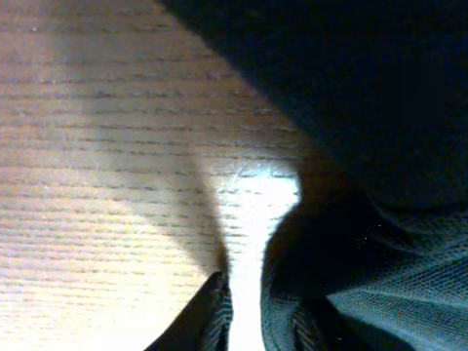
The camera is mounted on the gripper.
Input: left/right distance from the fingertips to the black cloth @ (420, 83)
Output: right by 0.028 metres
